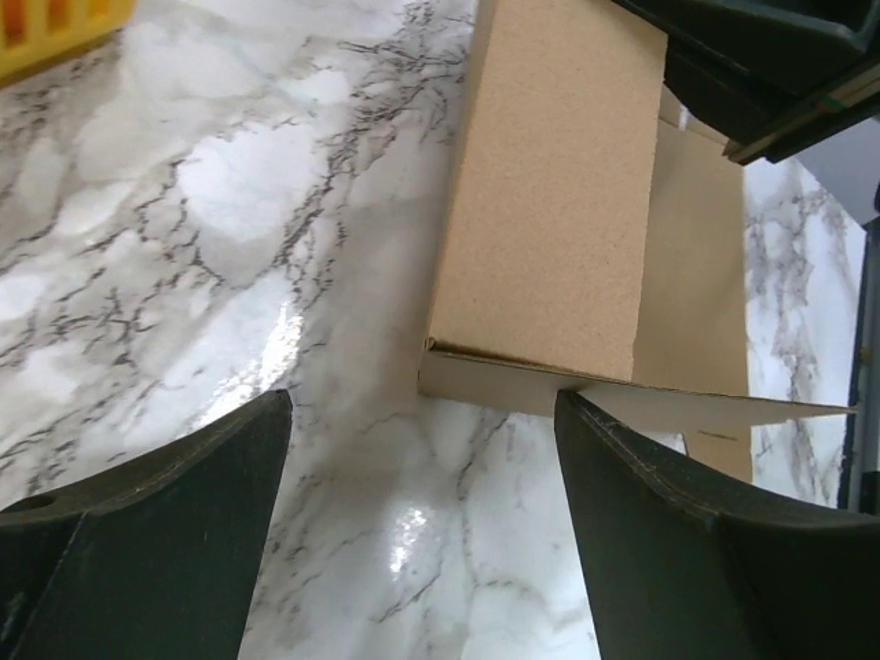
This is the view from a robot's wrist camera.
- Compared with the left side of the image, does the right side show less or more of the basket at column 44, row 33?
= less
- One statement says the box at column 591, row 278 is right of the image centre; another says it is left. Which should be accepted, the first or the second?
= the first
